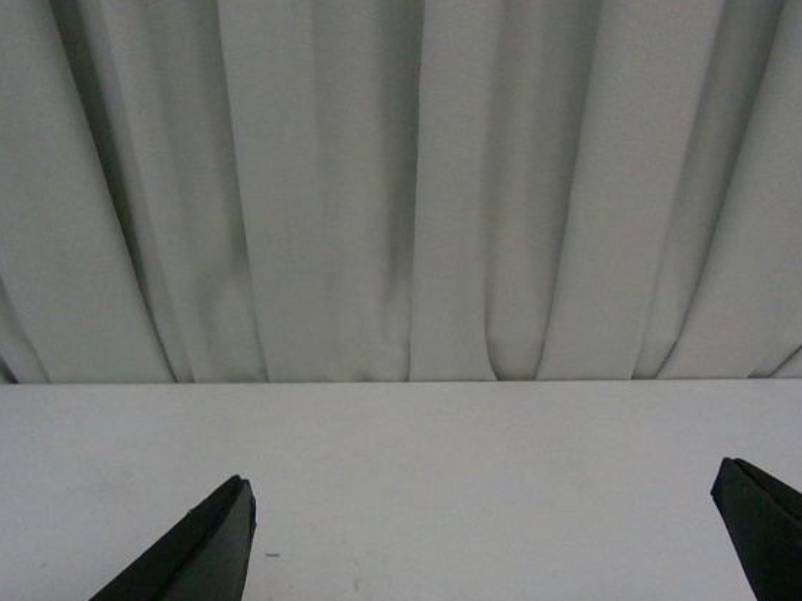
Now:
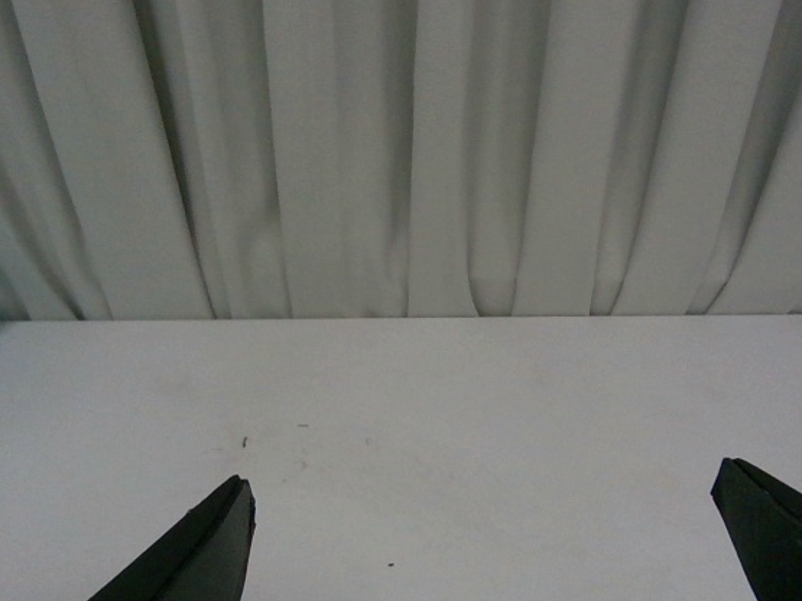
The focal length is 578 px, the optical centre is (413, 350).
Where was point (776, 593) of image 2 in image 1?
on the gripper
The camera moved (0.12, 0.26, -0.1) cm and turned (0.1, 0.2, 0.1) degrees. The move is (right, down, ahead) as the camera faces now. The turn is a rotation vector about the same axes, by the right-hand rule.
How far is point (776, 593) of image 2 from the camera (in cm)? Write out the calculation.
Same point in image 1: it moves with the camera, so can't triangulate
Estimated depth ≈ 8.6 cm
